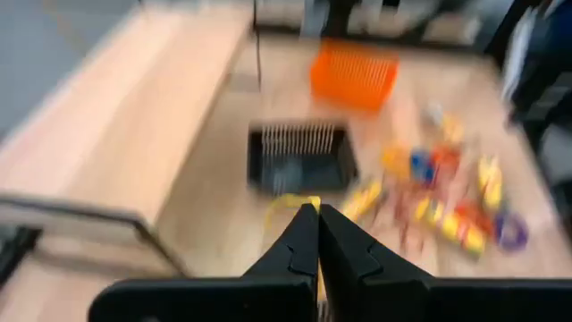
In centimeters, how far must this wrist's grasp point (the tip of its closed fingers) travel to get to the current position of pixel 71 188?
26.8

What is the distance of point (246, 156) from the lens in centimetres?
48.2

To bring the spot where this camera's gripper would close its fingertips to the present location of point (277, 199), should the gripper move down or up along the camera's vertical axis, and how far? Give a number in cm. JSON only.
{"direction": "down", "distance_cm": 3.3}

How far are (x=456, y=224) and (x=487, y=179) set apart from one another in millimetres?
109

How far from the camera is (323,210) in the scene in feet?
0.33

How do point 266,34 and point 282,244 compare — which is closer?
point 282,244

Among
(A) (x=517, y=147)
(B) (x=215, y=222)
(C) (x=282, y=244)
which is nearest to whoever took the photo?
(C) (x=282, y=244)

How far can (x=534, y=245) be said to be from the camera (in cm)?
39.4

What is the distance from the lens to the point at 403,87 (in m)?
0.60

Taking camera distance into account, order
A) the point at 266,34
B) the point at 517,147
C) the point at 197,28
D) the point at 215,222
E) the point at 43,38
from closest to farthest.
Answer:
the point at 215,222
the point at 197,28
the point at 517,147
the point at 266,34
the point at 43,38

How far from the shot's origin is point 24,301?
13.49 inches

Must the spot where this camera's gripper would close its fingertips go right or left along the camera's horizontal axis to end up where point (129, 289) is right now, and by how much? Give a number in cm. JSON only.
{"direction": "left", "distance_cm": 3.0}

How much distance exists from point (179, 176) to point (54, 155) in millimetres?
135

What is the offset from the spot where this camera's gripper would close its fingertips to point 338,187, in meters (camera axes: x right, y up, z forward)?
(0.062, -0.014, 0.306)

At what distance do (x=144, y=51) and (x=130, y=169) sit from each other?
0.693ft

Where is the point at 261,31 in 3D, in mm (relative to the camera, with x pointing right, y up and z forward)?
(-65, 322, 704)

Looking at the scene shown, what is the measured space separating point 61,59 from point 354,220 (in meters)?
2.34

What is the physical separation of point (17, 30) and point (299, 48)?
8.358ft

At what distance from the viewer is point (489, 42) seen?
66.8 cm

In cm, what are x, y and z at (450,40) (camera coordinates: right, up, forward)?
(38.5, 29.2, 68.0)

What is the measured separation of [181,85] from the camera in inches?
14.31

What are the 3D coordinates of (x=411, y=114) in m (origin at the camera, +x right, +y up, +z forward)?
(0.235, 0.095, 0.550)

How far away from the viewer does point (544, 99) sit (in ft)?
2.27

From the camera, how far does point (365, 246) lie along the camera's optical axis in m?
0.07

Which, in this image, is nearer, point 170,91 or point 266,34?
point 170,91

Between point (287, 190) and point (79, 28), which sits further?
point (79, 28)

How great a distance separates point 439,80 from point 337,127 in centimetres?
31.5
